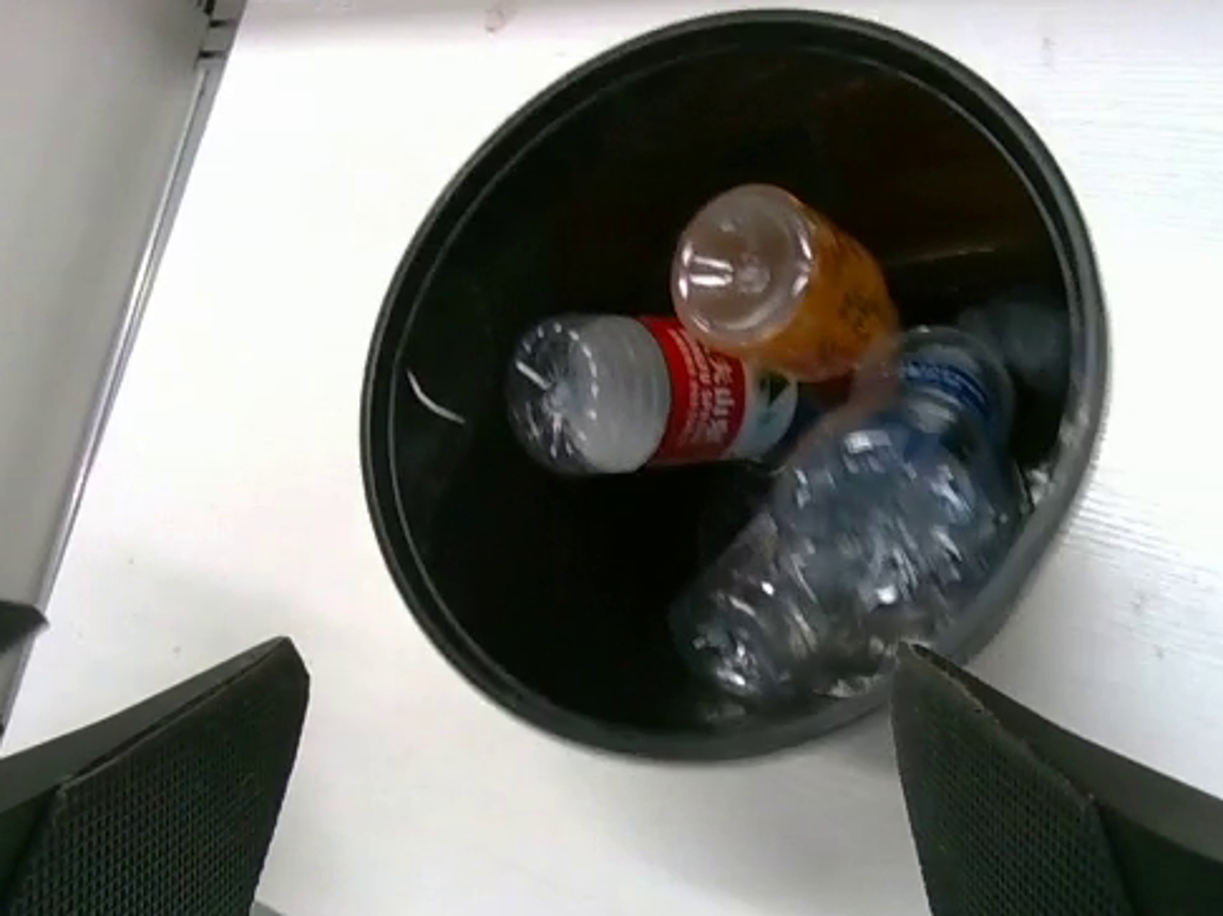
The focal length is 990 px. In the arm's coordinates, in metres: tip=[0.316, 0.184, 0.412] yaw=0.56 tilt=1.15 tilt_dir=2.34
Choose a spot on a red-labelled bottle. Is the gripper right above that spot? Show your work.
Red-labelled bottle: at (642, 396)
Where the gripper would land: (812, 706)
Offset right in the image ≈ -0.078 m
Offset up in the image ≈ 0.121 m
Image right, in the arm's axes = (cos(yaw), sin(yaw)) = (cos(0.56), sin(0.56)) = (0.847, 0.531)
Image up, in the arm's axes = (-sin(yaw), cos(yaw)) = (-0.531, 0.847)
Move = offset right × image right + offset up × image up = -0.078 × (0.847, 0.531) + 0.121 × (-0.531, 0.847) = (-0.130, 0.061) m
Goal = tip + move = (0.316, 0.184) + (-0.130, 0.061) = (0.186, 0.245) m
Distance to move = √((-0.130)² + 0.061²) = 0.144 m
Lined up (within 0.02 m)? 0.144 ≥ 0.02, so no
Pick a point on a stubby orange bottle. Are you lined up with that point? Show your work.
Stubby orange bottle: at (798, 278)
Where the gripper would land: (812, 706)
Offset right in the image ≈ -0.014 m
Offset up in the image ≈ 0.154 m
Image right, in the arm's axes = (cos(yaw), sin(yaw)) = (cos(0.56), sin(0.56)) = (0.847, 0.531)
Image up, in the arm's axes = (-sin(yaw), cos(yaw)) = (-0.531, 0.847)
Move = offset right × image right + offset up × image up = -0.014 × (0.847, 0.531) + 0.154 × (-0.531, 0.847) = (-0.094, 0.123) m
Goal = tip + move = (0.316, 0.184) + (-0.094, 0.123) = (0.222, 0.307) m
Distance to move = √((-0.094)² + 0.123²) = 0.155 m
Lined up (within 0.02 m)? 0.155 ≥ 0.02, so no
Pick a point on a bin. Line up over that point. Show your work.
Bin: at (398, 358)
Where the gripper would land: (812, 706)
Offset right in the image ≈ -0.148 m
Offset up in the image ≈ 0.126 m
Image right, in the arm's axes = (cos(yaw), sin(yaw)) = (cos(0.56), sin(0.56)) = (0.847, 0.531)
Image up, in the arm's axes = (-sin(yaw), cos(yaw)) = (-0.531, 0.847)
Move = offset right × image right + offset up × image up = -0.148 × (0.847, 0.531) + 0.126 × (-0.531, 0.847) = (-0.192, 0.028) m
Goal = tip + move = (0.316, 0.184) + (-0.192, 0.028) = (0.124, 0.212) m
Distance to move = √((-0.192)² + 0.028²) = 0.194 m
Lined up before moving (within 0.02 m)? 0.194 ≥ 0.02, so no
